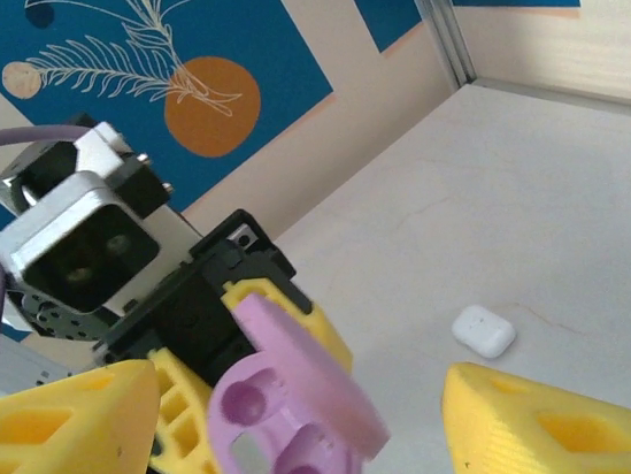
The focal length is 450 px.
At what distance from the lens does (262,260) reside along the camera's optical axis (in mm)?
188

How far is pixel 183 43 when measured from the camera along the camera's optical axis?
664 millimetres

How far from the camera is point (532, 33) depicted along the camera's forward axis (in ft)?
2.21

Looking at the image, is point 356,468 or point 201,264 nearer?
point 356,468

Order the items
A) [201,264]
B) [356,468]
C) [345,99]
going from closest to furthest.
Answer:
[356,468]
[201,264]
[345,99]

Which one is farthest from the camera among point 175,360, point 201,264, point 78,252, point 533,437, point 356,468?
point 201,264

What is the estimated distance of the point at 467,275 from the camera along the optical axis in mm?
550

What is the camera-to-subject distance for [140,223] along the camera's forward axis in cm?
16.9

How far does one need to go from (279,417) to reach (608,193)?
528 millimetres

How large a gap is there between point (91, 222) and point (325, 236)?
599 millimetres

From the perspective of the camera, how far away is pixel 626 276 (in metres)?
0.45

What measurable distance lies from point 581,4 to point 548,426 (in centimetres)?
66.9

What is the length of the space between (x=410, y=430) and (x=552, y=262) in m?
0.24

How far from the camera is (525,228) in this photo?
55.4 cm

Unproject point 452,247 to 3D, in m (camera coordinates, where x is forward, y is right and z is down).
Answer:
(0.590, 0.176, 0.014)

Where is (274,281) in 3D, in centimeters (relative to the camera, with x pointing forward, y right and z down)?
(18.1, -1.7, 1.8)

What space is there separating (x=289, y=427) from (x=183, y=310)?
80mm

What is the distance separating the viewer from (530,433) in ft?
0.22

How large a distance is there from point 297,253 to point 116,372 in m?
0.67

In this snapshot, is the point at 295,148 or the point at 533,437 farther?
the point at 295,148

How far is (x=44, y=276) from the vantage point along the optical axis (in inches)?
5.88

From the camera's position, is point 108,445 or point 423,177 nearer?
point 108,445

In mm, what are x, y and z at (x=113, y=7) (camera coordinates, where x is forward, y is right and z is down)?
(608, -287, -325)
